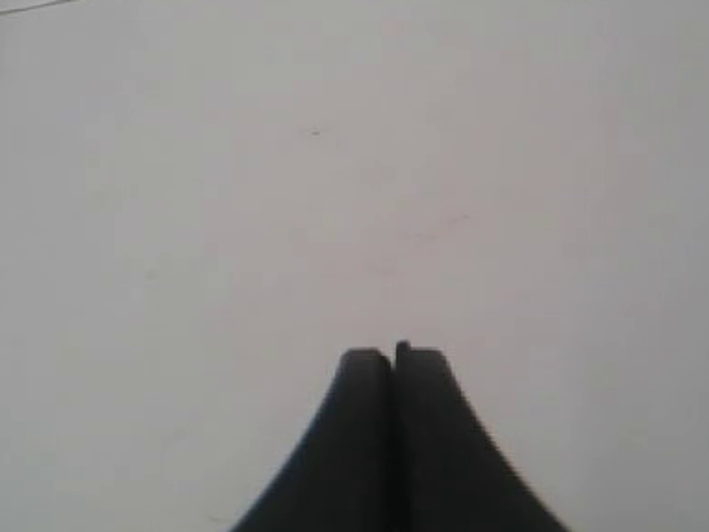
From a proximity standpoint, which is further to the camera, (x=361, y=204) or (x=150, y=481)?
(x=361, y=204)

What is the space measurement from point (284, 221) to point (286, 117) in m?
0.056

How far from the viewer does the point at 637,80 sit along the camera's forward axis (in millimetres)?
375

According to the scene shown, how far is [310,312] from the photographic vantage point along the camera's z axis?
1.046ft

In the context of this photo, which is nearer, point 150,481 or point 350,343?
point 150,481

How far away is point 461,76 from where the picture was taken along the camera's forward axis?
0.384m

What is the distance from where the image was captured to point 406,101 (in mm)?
378

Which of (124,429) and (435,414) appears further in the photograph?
(124,429)

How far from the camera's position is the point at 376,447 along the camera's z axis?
92mm

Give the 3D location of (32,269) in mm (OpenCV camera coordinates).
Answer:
(-119, 1, 344)

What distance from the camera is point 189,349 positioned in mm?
314

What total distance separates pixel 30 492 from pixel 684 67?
294mm

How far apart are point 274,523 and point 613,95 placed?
32.6 cm

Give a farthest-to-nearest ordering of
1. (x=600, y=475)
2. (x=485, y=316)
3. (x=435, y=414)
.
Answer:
(x=485, y=316) → (x=600, y=475) → (x=435, y=414)

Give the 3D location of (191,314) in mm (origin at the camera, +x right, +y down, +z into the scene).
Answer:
(-57, 16, 323)

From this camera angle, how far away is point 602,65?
38.1 centimetres

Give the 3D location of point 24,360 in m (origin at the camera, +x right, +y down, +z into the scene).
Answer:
(-0.112, 0.031, 0.319)

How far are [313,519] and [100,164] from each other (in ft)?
1.039

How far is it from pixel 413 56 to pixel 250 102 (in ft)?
0.245

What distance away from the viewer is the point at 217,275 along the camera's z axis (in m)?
0.332

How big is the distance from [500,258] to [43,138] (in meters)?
0.201

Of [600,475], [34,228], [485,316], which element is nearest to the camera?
[600,475]

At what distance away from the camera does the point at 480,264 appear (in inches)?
12.81
